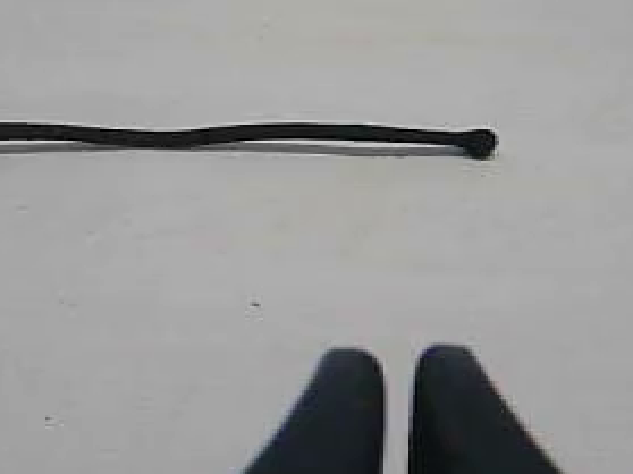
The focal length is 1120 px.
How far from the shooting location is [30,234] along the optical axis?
426 millimetres

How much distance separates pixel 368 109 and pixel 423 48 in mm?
68

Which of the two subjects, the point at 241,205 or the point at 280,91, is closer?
the point at 241,205

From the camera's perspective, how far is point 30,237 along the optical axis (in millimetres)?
425

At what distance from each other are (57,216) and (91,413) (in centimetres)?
10.2

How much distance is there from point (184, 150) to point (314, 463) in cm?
39.4

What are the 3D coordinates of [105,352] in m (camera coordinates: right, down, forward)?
(-0.070, 0.038, 0.381)

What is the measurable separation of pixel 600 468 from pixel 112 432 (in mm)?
153

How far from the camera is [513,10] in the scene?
0.601 meters

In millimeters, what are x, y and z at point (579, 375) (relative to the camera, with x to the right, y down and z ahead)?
(91, 48, 387)

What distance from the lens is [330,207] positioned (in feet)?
1.480

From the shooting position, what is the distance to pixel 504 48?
566 millimetres

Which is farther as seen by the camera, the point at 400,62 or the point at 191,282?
the point at 400,62

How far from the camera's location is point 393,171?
475mm

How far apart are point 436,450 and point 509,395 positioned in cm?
29.0

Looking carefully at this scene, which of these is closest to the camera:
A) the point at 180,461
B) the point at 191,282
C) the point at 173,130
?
the point at 180,461

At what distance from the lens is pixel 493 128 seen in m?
0.507

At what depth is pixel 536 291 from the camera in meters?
0.420

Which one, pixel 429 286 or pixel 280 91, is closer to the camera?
pixel 429 286

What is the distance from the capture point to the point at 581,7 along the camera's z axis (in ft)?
2.002

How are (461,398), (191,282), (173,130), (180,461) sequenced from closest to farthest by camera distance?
1. (461,398)
2. (180,461)
3. (191,282)
4. (173,130)

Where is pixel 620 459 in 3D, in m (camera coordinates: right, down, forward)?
(0.097, 0.071, 0.360)

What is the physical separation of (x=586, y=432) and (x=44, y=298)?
19.1 cm
